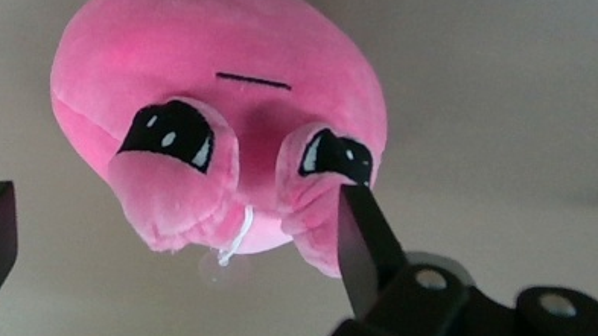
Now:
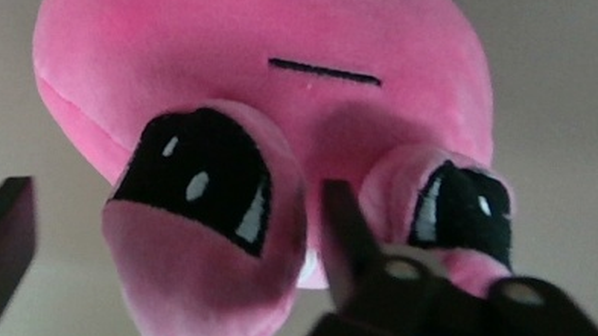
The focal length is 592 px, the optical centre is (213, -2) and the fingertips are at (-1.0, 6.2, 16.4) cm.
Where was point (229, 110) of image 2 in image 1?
[189, 101]
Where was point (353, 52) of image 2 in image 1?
[271, 68]
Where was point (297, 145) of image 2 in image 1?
[234, 126]
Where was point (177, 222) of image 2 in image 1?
[157, 156]
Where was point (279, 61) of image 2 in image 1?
[222, 74]
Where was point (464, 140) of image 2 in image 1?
[352, 129]
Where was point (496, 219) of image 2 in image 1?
[357, 163]
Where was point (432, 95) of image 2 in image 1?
[326, 97]
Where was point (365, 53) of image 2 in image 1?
[280, 69]
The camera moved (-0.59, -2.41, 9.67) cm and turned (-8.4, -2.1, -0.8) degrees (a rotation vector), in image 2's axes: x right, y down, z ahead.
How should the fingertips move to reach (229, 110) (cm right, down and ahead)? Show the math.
In image 1: (189, 101)
Lens distortion: small
Corrected for the turn = (189, 101) rotated by (8.4, 2.1, 0.8) degrees = (210, 13)
Parallax in y = 13 - 110 = -97 px
Pixels from centre = 13 - (-2) = 15 px
Depth = (focal length * move down - pixels from centre * move ahead) / parallax = (592 * (-2.41) - 15 * 9.67) / (-97) = (-1426.72 - 145.05) / (-97) = -1571.77 / (-97) = 16.2 cm
Right of the camera = (x - centre x) * depth / focal length = (229 - 213) * 16.2 / 592 = 0.4 cm
Down from the camera = (y - centre y) * depth / focal length = (110 - (-2)) * 16.2 / 592 = 3.1 cm
From the fingertips = (right, down, depth) - fingertips = (0.4, 3.1, 16.2) - (-1.0, 6.2, 16.4) = (1.4, -3.1, -0.2) cm
Would the fingertips close on that exact spot? no
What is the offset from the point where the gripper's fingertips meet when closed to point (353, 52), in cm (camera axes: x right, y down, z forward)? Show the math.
In image 1: (271, 68)
Lens distortion: small
Corrected for the turn = (271, 68) rotated by (8.4, 2.1, 0.8) degrees = (292, -18)
Parallax in y = -18 - 52 = -70 px
Pixels from centre = -18 - (-2) = -16 px
Depth = (focal length * move down - pixels from centre * move ahead) / parallax = (592 * (-2.41) - (-16) * 9.67) / (-70) = (-1426.72 - (-154.72)) / (-70) = -1272 / (-70) = 18.2 cm
Right of the camera = (x - centre x) * depth / focal length = (353 - 213) * 18.2 / 592 = 4.3 cm
Down from the camera = (y - centre y) * depth / focal length = (52 - (-2)) * 18.2 / 592 = 1.7 cm
From the fingertips = (right, down, depth) - fingertips = (4.3, 1.7, 18.2) - (-1.0, 6.2, 16.4) = (5.3, -4.5, 1.8) cm
Would the fingertips close on that exact spot? no
